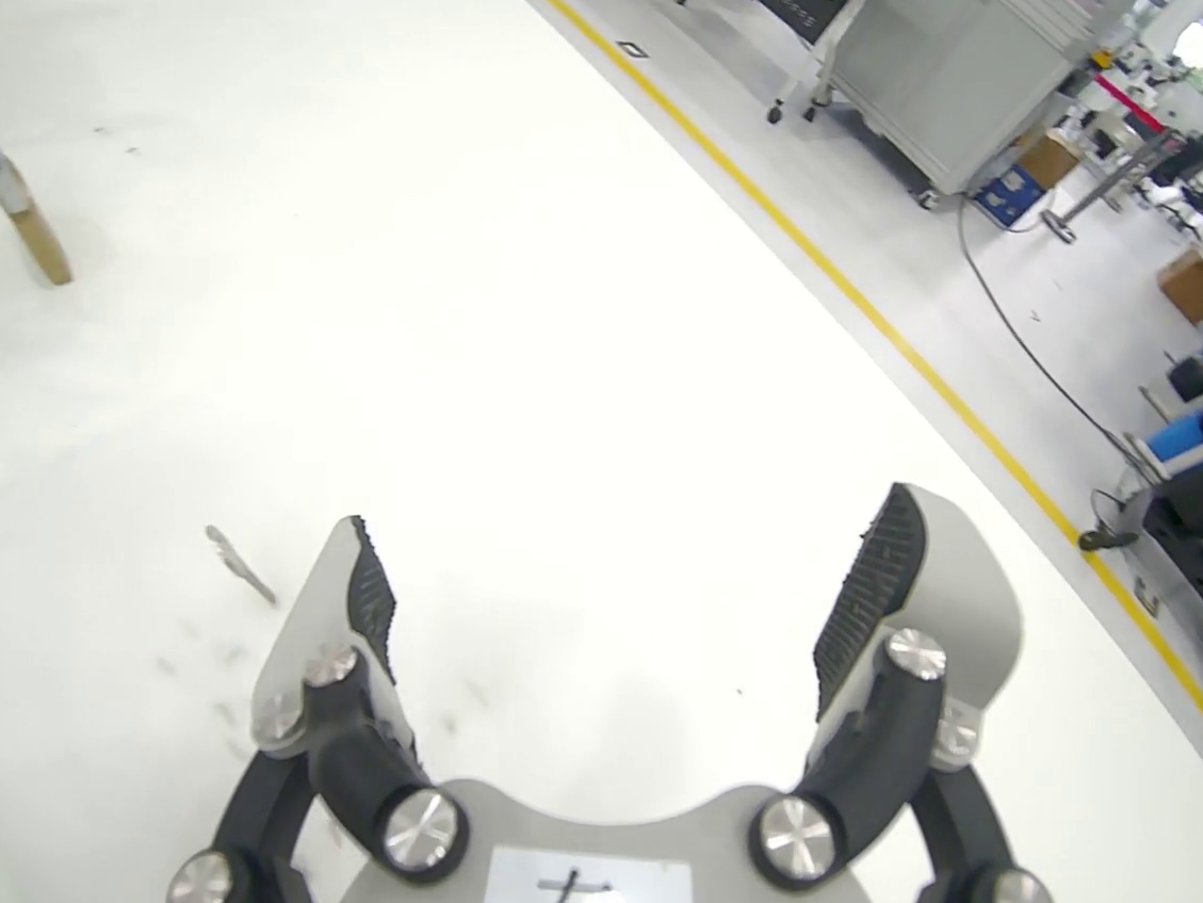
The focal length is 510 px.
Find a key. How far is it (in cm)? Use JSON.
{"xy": [243, 566], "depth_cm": 17.2}
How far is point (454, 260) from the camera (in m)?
0.27
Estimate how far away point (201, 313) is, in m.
0.21
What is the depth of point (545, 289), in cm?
28.0
